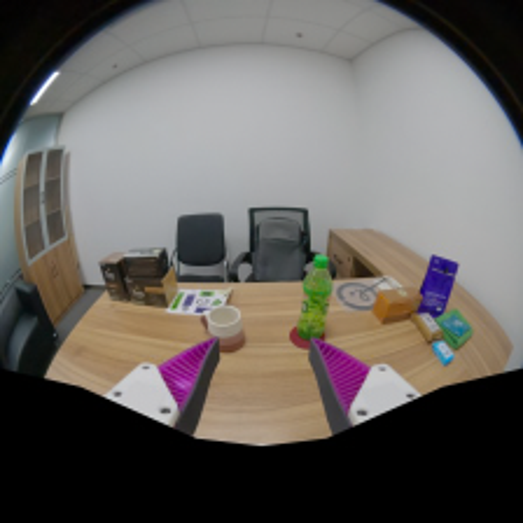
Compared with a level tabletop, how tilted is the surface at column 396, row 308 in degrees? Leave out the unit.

90

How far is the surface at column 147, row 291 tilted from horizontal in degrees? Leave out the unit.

89

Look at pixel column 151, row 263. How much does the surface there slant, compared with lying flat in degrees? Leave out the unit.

89

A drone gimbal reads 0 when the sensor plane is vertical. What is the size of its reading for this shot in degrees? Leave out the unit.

23

